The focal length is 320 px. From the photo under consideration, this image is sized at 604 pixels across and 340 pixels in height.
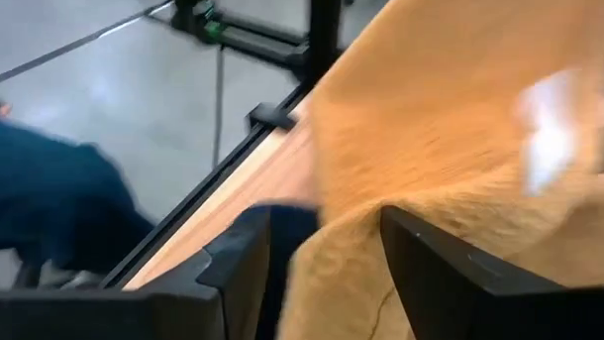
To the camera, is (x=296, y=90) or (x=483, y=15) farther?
(x=296, y=90)

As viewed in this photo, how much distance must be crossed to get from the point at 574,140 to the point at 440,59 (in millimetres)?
57

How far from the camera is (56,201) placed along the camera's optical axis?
1.249 ft

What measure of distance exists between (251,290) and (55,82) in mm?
1711

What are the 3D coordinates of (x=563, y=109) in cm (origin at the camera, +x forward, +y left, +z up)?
(11.8, -9.7, 2.2)

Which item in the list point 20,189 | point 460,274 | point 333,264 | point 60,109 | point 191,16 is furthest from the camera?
point 60,109

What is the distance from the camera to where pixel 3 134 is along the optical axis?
1.279 feet

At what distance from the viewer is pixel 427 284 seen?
0.078m

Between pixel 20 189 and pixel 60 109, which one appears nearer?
pixel 20 189

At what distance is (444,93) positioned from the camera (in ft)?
0.458

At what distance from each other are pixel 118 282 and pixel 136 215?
0.250m

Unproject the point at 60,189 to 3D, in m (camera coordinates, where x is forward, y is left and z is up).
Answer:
(0.386, 0.298, -0.024)

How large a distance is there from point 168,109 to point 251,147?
3.545 ft

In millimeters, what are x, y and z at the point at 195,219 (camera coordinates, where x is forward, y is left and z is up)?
(264, 89, -41)

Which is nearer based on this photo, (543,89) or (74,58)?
(543,89)

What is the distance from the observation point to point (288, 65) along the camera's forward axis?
0.440 m

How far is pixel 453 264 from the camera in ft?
0.221

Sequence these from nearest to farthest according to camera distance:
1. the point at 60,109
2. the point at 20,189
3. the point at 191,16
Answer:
the point at 20,189, the point at 191,16, the point at 60,109

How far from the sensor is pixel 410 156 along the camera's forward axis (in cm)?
13.3

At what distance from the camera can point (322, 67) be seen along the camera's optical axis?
410 millimetres

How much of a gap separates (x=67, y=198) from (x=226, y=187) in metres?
0.241

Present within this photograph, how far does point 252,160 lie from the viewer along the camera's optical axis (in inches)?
12.85

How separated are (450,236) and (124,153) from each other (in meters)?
1.244
